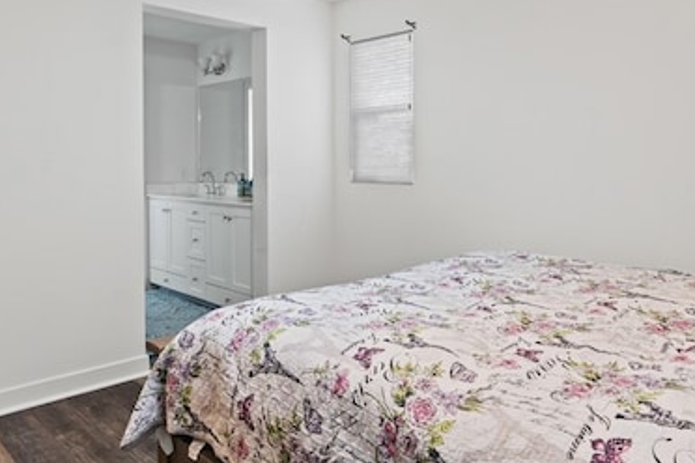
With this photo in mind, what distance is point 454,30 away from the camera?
3.71 m

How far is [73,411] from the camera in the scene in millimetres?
2907

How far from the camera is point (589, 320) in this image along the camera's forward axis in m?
1.79

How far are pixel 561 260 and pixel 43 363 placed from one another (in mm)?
2731

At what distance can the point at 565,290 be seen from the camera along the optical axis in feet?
7.26

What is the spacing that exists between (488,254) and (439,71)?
4.73ft

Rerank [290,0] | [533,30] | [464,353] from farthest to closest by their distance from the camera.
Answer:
[290,0] → [533,30] → [464,353]

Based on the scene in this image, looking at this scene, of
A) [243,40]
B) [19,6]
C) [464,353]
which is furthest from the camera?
[243,40]

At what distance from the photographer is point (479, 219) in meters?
3.68

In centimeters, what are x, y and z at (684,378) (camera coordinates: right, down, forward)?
(74, 32, 130)

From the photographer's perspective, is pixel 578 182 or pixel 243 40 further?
pixel 243 40

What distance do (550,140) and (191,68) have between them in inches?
158

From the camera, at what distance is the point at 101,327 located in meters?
3.25

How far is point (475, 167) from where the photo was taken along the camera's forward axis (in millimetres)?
3676

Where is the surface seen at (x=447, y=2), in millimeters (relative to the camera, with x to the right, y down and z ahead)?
(642, -1481, 3726)

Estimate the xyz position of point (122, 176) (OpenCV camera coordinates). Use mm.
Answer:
(-1313, -322, 3300)

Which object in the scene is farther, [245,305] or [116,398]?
[116,398]

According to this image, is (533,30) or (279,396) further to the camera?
(533,30)

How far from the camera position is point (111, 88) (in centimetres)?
320

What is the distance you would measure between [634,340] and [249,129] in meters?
4.48

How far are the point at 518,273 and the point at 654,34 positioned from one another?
146cm

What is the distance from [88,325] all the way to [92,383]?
33cm

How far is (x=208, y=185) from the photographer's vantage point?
19.4 feet
